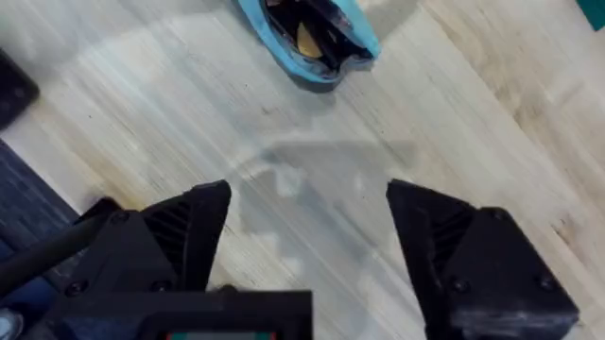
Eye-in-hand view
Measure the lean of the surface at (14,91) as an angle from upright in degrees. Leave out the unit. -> 81
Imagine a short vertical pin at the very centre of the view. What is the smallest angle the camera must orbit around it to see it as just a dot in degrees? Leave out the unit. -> 7
